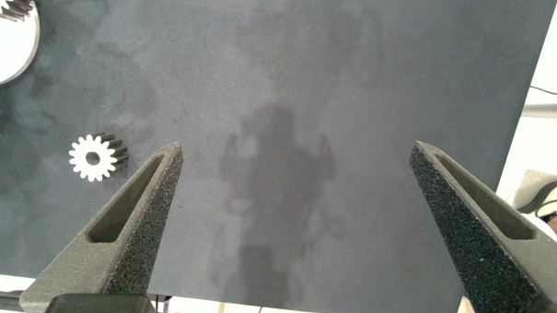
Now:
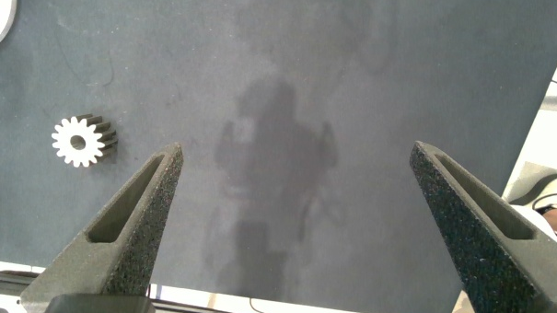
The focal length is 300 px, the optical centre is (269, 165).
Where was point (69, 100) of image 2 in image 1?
[85, 120]
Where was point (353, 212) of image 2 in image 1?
[353, 217]
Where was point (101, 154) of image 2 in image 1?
[114, 168]
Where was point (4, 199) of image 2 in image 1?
[22, 215]
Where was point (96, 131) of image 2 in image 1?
[109, 147]
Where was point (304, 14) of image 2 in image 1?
[297, 35]
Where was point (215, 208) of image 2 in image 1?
[221, 217]
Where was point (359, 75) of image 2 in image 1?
[350, 88]
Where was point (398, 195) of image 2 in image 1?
[394, 199]
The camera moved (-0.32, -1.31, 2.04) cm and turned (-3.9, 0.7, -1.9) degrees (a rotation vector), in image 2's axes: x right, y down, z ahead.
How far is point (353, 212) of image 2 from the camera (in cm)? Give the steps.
Same point in image 1: (353, 217)
Lens distortion: small
With the camera's turn undone = (353, 217) rotated by (3.9, -0.7, 1.9) degrees = (347, 199)
Disparity in y = 199 - 212 = -13 px
Pixels from centre = 199 - 165 = 34 px
Depth = (focal length * move down - pixels from centre * move ahead) / disparity = (300 * (-1.31) - 34 * 2.04) / (-13) = (-393 - 69.36) / (-13) = -462.36 / (-13) = 35.6 cm
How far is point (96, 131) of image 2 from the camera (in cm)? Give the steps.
Same point in image 1: (109, 147)
Lens distortion: small
With the camera's turn undone = (109, 147) rotated by (3.9, -0.7, 1.9) degrees = (104, 121)
Disparity in y = 121 - 131 = -10 px
Pixels from centre = 121 - 165 = -44 px
Depth = (focal length * move down - pixels from centre * move ahead) / disparity = (300 * (-1.31) - (-44) * 2.04) / (-10) = (-393 - (-89.76)) / (-10) = -303.24 / (-10) = 30.3 cm
